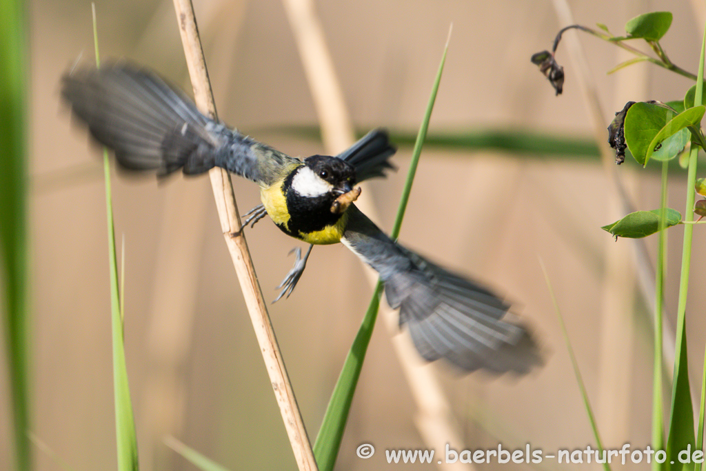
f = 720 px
Q1. how long is the thing, the great tit
Use meters.
A1. 0.215 m

Q2. What is the distance between the camera and the great tit? Use meters.
A2. 0.288 m

